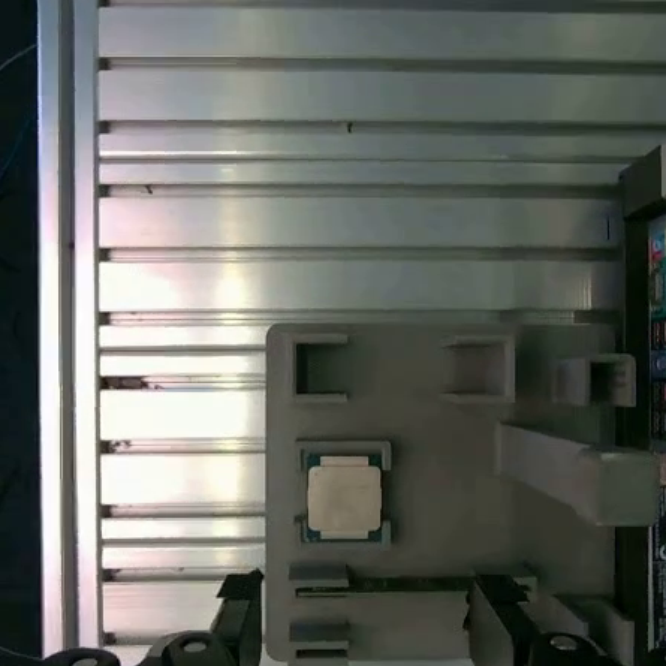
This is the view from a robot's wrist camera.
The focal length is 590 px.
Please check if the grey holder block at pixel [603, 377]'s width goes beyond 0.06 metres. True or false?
False
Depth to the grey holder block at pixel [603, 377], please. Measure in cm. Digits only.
34.5
